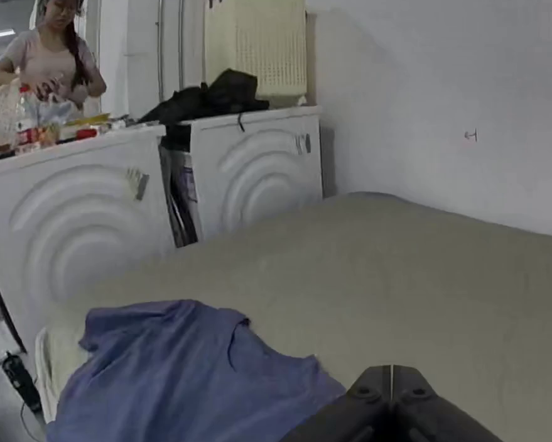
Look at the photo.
Question: Is the spot at (107, 347) less than 30 centimeters from the camera? Write 1 for yes and 0 for no.
Answer: 0

Question: what's the real distance the spot at (117, 205) to the spot at (495, 424)
Report lengths in cm. A rough figure will do. Leave out the unit.
Answer: 99

Question: Let me know the depth of the spot at (347, 139). Report lengths in cm. A rough figure will do. Leave out the unit.
Answer: 145

Question: Determine whether the spot at (117, 205) is positioned farther from the camera than the spot at (423, 187). Write 1 for yes and 0 for no.
Answer: 0

Question: Give me the depth of the spot at (495, 424). Report lengths in cm. A rough figure will do. Leave out the unit.
Answer: 32

Question: Tell me how far into the scene the spot at (377, 273) sits, measured from the camera. Report lengths in cm. A rough figure will do. Leave out the unit.
Answer: 74

